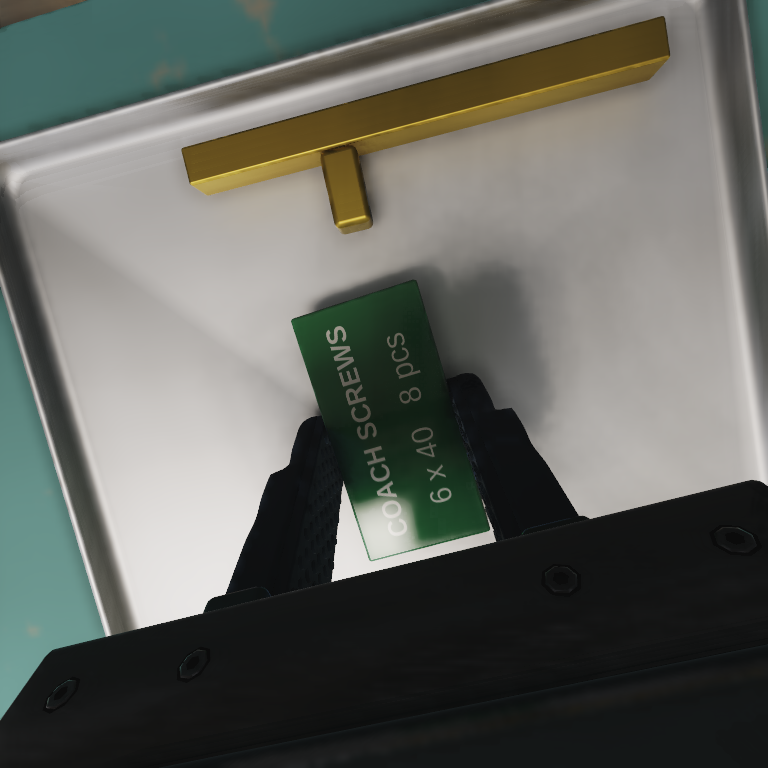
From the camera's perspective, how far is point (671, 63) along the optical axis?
138 millimetres

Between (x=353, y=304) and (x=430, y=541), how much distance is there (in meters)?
0.081

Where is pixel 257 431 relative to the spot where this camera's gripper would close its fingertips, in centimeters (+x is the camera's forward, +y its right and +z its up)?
(0.9, -5.0, -0.5)

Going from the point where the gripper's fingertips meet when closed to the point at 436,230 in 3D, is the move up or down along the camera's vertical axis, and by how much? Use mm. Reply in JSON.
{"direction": "up", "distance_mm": 65}

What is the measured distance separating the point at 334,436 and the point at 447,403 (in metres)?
0.038

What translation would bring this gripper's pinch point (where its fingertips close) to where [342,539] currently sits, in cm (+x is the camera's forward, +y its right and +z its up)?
(1.2, -1.9, -4.6)

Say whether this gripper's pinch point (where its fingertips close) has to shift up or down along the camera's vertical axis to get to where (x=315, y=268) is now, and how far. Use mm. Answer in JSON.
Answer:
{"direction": "up", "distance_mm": 53}

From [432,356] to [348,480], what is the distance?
0.049m

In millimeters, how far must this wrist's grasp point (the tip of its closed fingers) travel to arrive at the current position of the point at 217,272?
82

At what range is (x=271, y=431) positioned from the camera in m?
0.161

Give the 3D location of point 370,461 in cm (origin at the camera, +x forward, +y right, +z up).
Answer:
(14.2, -0.4, -2.5)

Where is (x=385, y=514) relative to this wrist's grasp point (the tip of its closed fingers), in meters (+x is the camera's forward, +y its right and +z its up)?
(-0.009, -0.003, -0.031)

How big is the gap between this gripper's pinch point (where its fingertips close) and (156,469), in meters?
0.093

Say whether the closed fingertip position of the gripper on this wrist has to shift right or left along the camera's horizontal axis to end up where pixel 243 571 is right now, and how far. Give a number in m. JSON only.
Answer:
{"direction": "left", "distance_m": 0.033}

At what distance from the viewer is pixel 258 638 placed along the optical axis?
6.0cm

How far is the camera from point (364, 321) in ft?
0.449

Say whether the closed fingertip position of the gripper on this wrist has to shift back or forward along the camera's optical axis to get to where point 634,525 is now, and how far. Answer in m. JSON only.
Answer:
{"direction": "back", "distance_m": 0.094}

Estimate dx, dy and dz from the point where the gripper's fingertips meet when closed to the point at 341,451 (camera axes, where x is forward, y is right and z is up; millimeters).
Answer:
(-10, -17, -9)

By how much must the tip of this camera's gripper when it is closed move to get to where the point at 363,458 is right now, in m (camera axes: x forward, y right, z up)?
(-0.010, -0.010, -0.012)

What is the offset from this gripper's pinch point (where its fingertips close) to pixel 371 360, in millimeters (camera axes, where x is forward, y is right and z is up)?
(-14, -7, 20)
